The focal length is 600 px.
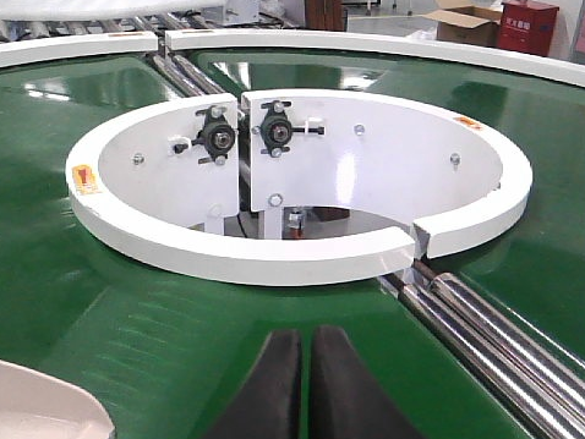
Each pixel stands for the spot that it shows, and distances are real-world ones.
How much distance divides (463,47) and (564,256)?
0.972 m

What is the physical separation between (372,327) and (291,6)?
5.690 ft

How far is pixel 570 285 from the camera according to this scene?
0.649m

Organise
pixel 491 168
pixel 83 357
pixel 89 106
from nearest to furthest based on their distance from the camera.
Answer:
pixel 83 357 < pixel 491 168 < pixel 89 106

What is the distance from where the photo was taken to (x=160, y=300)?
1.966 ft

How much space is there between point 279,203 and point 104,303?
0.622 metres

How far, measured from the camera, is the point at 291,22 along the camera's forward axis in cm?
209.7

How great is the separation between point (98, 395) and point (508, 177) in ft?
1.865

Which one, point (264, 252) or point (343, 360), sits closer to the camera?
point (343, 360)

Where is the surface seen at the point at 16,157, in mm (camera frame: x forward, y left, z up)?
(903, 404, 92)

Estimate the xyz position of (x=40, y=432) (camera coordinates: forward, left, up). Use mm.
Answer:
(451, 185, -157)

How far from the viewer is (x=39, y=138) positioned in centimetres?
96.8

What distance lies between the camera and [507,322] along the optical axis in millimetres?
591

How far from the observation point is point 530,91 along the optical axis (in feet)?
4.298

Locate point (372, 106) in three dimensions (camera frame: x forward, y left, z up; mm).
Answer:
(1087, -144, 203)

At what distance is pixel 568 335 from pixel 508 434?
159mm

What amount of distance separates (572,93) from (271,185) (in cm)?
68.7

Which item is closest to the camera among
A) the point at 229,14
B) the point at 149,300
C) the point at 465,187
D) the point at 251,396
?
the point at 251,396

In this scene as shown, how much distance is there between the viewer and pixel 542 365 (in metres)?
0.537

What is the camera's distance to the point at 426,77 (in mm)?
1384

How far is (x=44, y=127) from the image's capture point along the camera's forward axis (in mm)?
1012

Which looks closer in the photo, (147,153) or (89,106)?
(147,153)

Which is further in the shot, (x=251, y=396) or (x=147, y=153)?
(x=147, y=153)
